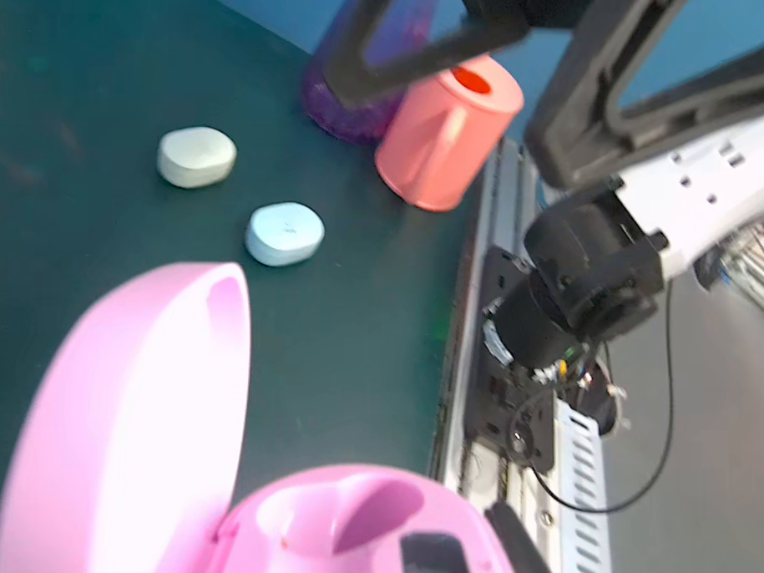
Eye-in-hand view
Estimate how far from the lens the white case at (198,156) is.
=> approximately 43.4 cm
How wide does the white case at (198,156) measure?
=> approximately 6.1 cm
